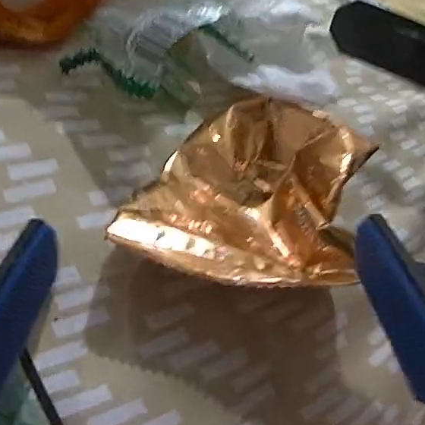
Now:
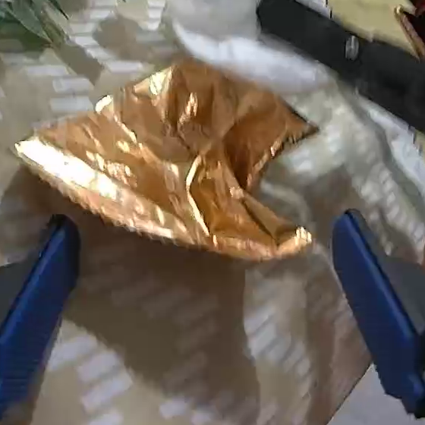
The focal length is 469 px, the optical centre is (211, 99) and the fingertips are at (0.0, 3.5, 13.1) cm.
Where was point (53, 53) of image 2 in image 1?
[194, 114]
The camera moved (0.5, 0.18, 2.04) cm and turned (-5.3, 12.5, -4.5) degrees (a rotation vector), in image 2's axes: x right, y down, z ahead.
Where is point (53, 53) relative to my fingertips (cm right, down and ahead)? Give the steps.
Match in image 1: (194, 114)
Lens distortion: too large to triangulate
Depth ~ 13.8 cm
Right of the camera ~ -4.9 cm
Down from the camera ~ -1.4 cm
From the fingertips = (right, down, depth) - fingertips = (-4.9, -1.4, 13.8) - (0.0, 3.5, 13.1) = (-4.9, -4.9, 0.7) cm
Between the fingers? no
